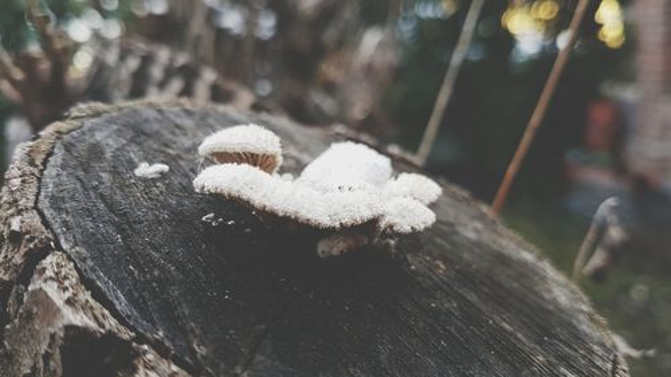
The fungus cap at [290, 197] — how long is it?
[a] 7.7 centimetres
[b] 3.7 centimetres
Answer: b
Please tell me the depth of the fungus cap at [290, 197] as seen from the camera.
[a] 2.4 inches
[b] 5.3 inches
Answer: b
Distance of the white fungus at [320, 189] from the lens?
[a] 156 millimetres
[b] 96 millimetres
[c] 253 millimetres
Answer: a
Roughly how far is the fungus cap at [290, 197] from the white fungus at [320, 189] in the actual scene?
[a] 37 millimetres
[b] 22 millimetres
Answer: b
